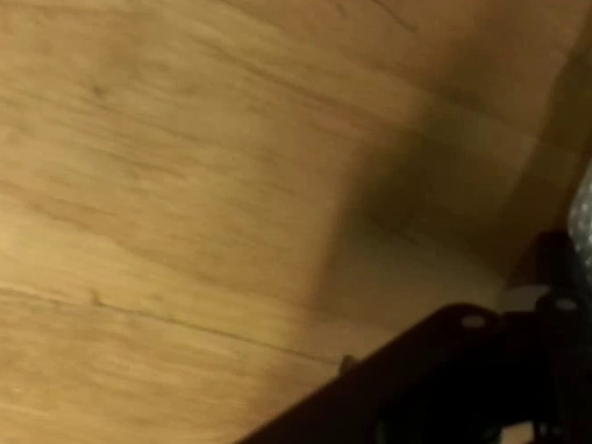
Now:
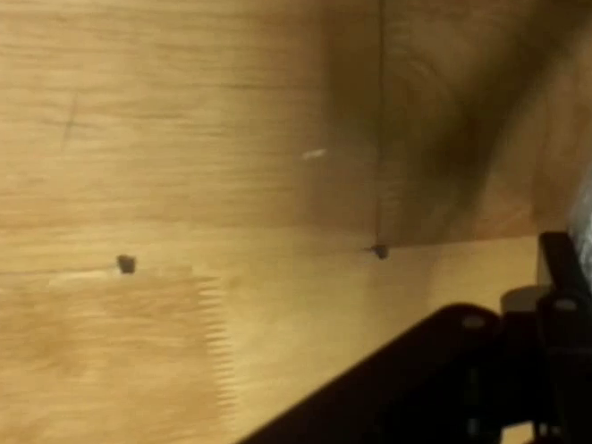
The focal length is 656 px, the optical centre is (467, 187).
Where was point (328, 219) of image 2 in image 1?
hidden
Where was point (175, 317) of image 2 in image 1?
hidden
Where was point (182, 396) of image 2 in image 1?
out of view
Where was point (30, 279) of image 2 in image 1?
[256, 355]
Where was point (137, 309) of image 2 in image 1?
hidden
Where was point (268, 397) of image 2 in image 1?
out of view
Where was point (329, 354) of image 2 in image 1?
out of view
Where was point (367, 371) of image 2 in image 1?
on the gripper
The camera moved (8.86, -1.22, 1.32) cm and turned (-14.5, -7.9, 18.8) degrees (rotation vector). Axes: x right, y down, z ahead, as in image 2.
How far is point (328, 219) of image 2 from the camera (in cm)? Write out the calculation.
Match in image 1: hidden, so can't triangulate
Estimated depth ≈ 17.6 cm
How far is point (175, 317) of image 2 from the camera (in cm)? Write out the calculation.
Match in image 1: hidden, so can't triangulate
Estimated depth ≈ 18.2 cm
